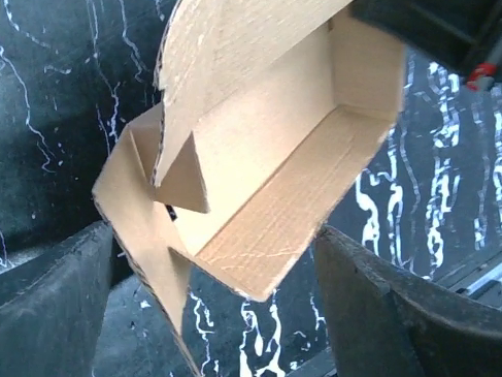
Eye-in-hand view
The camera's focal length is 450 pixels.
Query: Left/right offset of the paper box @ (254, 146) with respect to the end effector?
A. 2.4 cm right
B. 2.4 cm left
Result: A.
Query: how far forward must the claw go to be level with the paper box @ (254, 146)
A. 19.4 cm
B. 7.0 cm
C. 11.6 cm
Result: C.
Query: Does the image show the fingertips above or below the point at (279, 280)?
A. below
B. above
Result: B.
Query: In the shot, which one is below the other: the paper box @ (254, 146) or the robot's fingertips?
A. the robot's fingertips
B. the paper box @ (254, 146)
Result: A.
